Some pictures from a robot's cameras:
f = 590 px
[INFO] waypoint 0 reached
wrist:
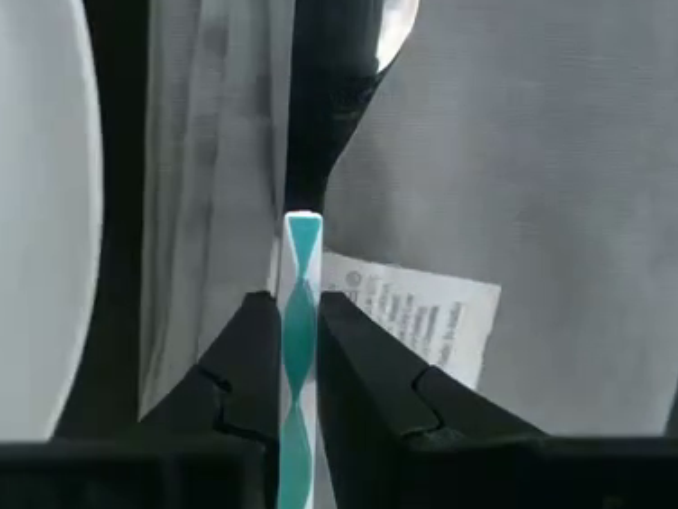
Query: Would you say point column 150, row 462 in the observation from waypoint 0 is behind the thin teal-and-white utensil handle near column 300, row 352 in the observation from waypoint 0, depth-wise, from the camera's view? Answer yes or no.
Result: no
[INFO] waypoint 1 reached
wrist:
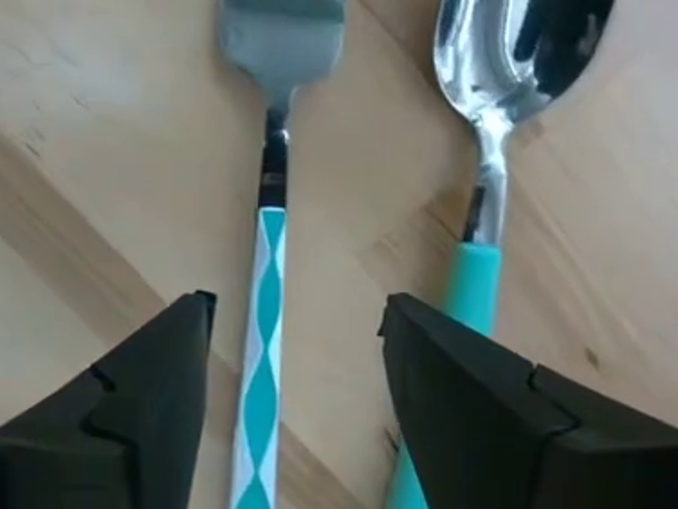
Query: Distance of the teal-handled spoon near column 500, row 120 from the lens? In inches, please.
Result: 6 inches
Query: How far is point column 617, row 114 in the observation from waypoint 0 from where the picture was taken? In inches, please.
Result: 5 inches
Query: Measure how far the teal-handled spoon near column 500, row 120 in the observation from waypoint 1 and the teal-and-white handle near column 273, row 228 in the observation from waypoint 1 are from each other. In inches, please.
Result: 2 inches
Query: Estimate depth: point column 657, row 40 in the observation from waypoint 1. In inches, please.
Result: 6 inches
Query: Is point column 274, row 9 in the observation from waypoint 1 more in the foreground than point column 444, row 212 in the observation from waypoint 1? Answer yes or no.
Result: yes
